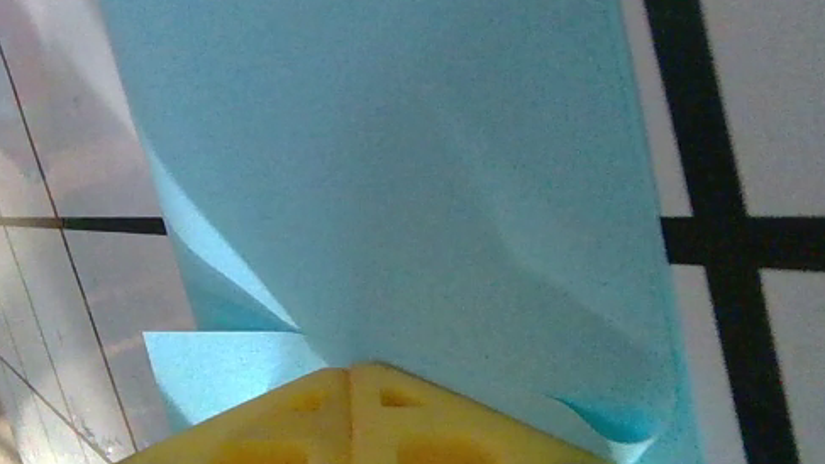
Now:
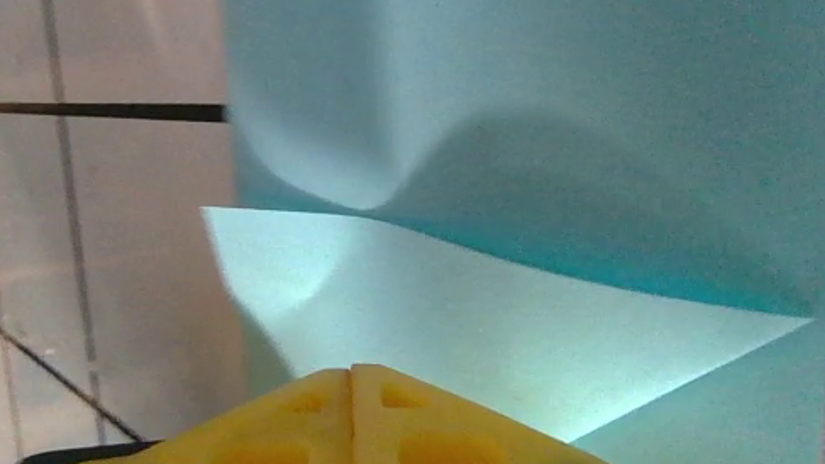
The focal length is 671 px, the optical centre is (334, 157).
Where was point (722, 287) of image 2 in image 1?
[620, 411]
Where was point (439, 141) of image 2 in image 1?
[331, 248]
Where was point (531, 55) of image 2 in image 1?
[381, 154]
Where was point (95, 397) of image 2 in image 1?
out of view
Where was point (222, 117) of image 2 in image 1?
[166, 232]
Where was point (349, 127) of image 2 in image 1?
[259, 236]
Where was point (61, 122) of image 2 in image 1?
[63, 234]
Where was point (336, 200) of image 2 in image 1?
[269, 309]
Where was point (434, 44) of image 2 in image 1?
[301, 148]
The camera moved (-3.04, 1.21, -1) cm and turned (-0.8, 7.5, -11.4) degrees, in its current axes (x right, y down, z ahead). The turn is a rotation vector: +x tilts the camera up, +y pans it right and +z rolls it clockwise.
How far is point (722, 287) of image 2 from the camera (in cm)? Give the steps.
Match in image 1: (620, 411)
Lens distortion: small
Without the rotation = (620, 411) rotated by (0.8, -7.5, 11.4) degrees = (469, 431)
Shift in x = 469 - 722 = -253 px
Pixels from centre = 469 - 334 = 135 px
Depth = (focal length * move right - pixels from centre * move ahead) / shift = (671 * (-3.04) - 135 * (-1)) / (-253) = (-2039.84 - (-135)) / (-253) = -1904.84 / (-253) = 7.5 cm
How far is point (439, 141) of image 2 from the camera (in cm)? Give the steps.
Match in image 1: (331, 248)
Lens distortion: small
Without the rotation = (331, 248) rotated by (0.8, -7.5, 11.4) degrees = (226, 228)
Shift in x = 226 - 439 = -213 px
Pixels from centre = 226 - 334 = -108 px
Depth = (focal length * move right - pixels from centre * move ahead) / shift = (671 * (-3.04) - (-108) * (-1)) / (-213) = (-2039.84 - 108) / (-213) = -2147.84 / (-213) = 10.1 cm
